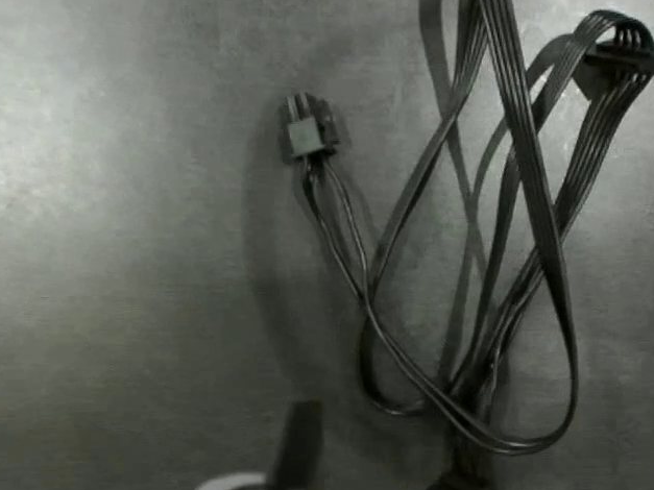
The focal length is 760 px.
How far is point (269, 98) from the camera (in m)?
0.266
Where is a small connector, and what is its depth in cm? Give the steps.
Pixel: (310, 137)
Edge pixels: (280, 131), (334, 119)
Size in pixels = √((334 − 280)² + (131 − 119)²) = 55 px
True size ≈ 1.9 cm
Distance = focal length × true size / size in pixels = 760 × 1.9 / 55 = 26.3 cm
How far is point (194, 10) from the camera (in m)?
0.259
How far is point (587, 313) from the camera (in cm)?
28.6
